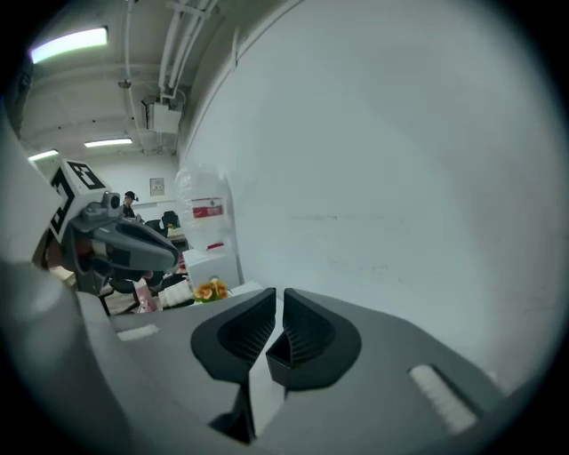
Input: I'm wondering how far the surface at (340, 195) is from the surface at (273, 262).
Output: approximately 37.2 cm
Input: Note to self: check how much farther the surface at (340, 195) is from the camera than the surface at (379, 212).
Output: approximately 5.7 cm
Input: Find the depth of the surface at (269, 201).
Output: approximately 50.2 cm
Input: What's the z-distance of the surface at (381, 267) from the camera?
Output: approximately 26.0 cm
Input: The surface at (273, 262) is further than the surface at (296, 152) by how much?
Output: approximately 16.2 cm
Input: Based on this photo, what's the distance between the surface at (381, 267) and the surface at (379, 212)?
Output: approximately 12.4 cm
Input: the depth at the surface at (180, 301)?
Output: approximately 74.2 cm
